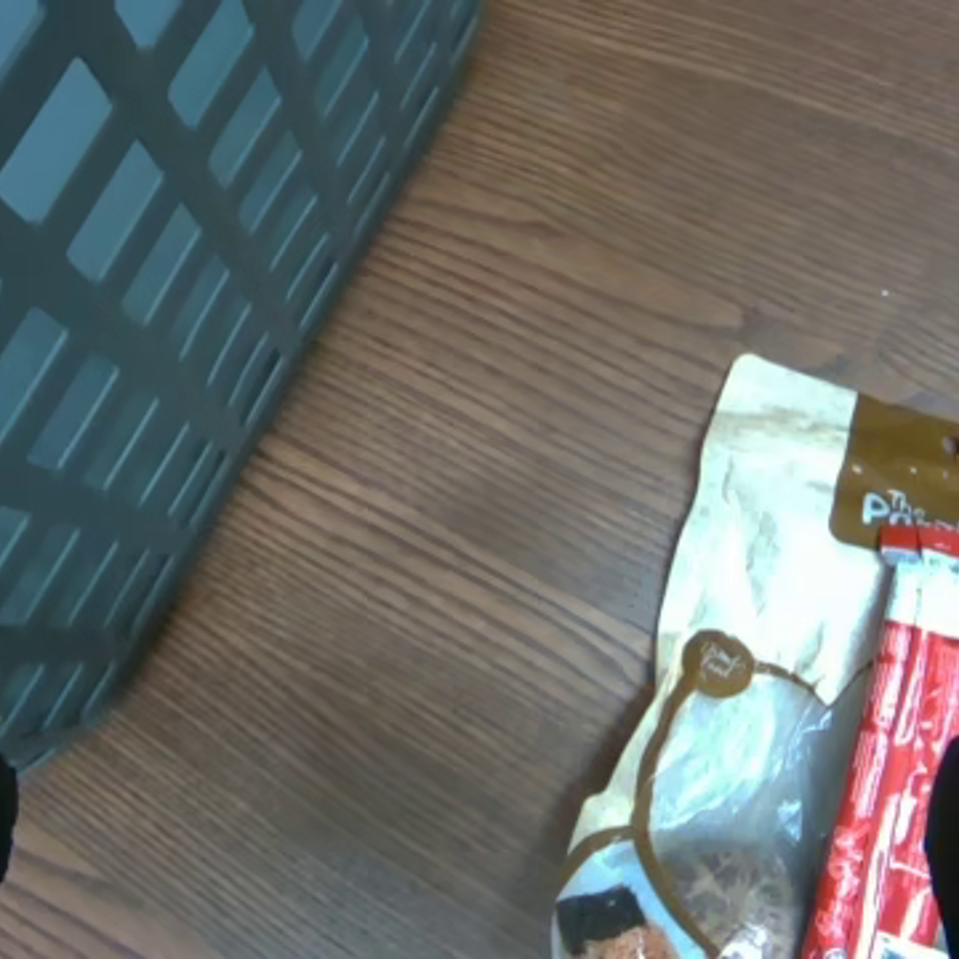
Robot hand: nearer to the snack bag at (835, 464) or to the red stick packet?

the red stick packet

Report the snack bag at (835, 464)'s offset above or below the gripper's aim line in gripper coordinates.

5.1 cm down

